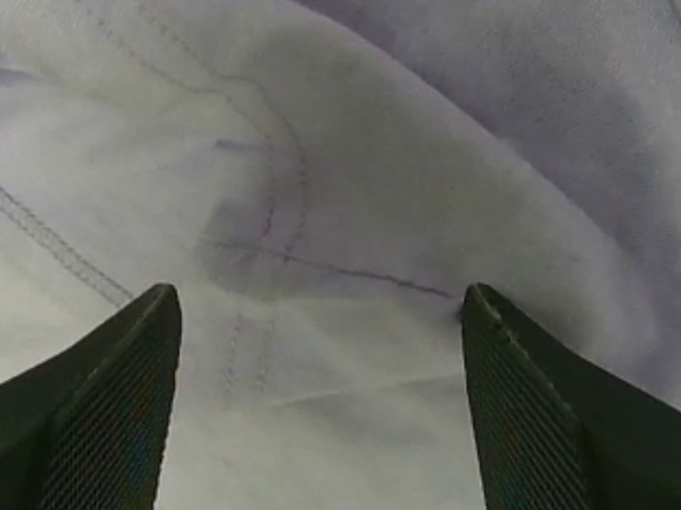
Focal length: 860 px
**camera to point <557, 75> distance pls**
14 centimeters

**Along the viewing direction, how far away is point <419, 163>?**
14 centimeters

**I want to know how far point <114, 263> is from the camera.**
20 centimeters

**What distance is point <279, 469> from the camera at?**
20 centimeters

